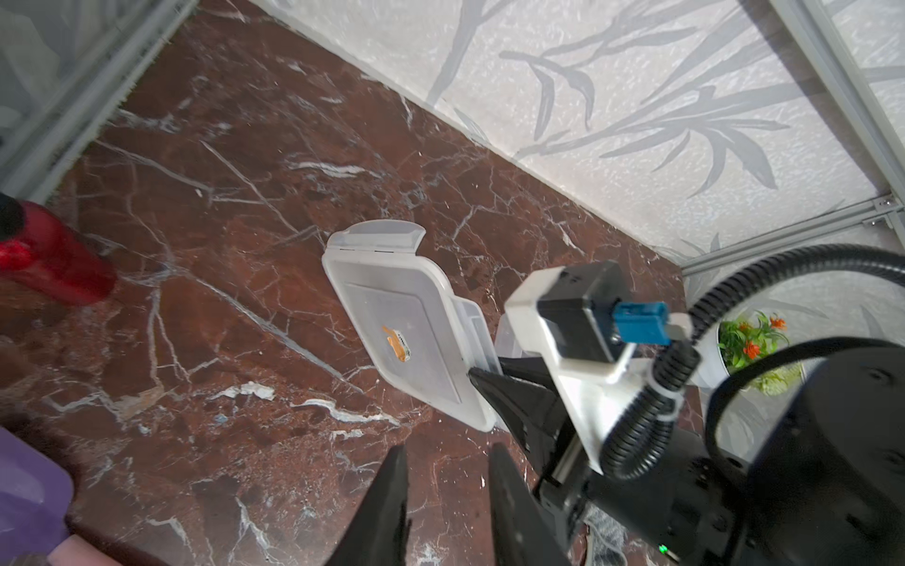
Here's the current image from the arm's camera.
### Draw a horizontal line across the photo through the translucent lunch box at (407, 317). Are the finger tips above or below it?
below

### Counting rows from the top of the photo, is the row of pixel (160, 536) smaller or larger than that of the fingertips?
larger

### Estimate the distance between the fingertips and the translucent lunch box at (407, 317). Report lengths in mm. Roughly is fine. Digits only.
169

